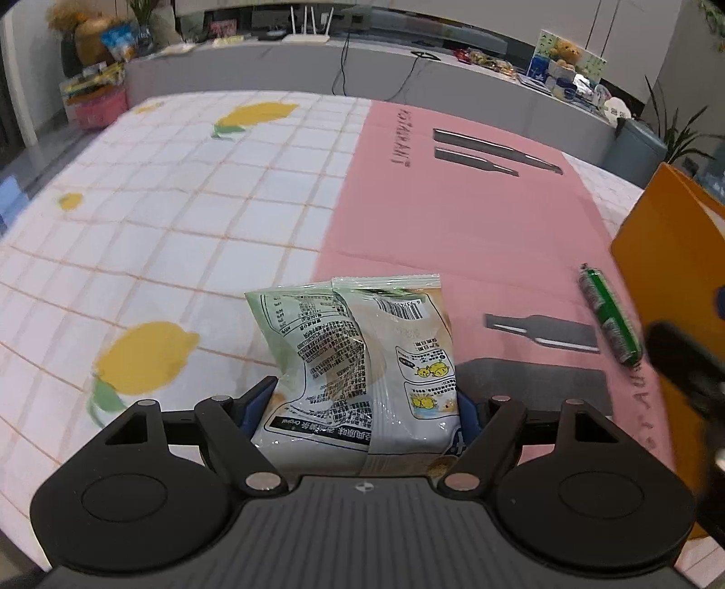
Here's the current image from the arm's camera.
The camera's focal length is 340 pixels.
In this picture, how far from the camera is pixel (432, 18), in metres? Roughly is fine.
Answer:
1.12 metres
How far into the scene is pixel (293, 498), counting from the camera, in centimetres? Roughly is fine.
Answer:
6 centimetres
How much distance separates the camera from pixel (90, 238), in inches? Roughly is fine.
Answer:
9 inches
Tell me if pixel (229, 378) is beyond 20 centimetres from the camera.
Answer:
no
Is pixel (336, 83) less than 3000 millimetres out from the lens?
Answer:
yes
